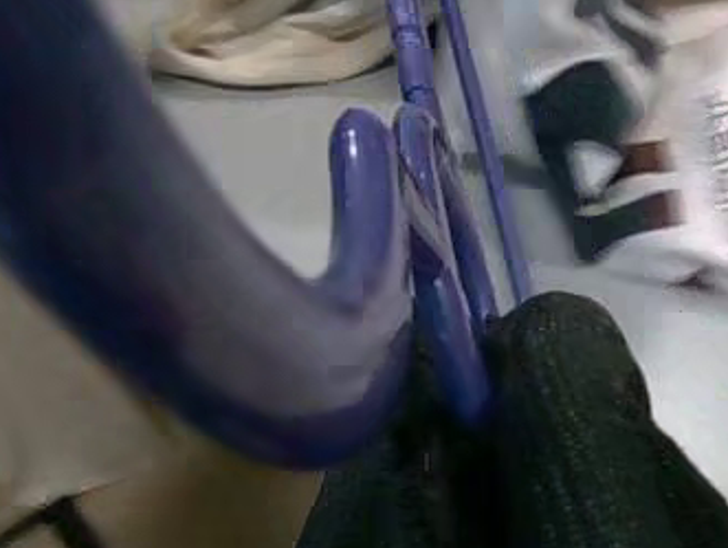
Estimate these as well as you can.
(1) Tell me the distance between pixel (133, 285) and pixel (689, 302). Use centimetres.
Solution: 28.1
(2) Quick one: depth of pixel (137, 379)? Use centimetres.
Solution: 6.3
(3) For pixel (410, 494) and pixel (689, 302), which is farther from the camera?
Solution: pixel (689, 302)
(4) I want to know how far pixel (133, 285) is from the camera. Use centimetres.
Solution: 5.9
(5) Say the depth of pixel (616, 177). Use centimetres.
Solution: 31.6
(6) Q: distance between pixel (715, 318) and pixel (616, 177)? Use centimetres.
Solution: 6.1
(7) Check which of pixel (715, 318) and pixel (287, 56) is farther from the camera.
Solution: pixel (287, 56)
